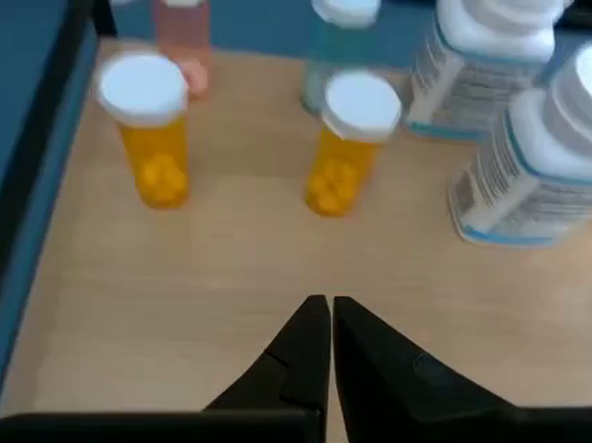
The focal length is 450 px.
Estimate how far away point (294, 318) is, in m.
0.091
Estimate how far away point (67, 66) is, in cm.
19.5
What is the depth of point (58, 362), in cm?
15.8
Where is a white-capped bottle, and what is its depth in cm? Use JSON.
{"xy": [561, 162], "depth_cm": 14.8}
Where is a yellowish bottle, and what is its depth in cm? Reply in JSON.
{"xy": [142, 84], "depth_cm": 14.4}
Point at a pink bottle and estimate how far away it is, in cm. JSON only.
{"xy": [187, 36], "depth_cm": 20.2}
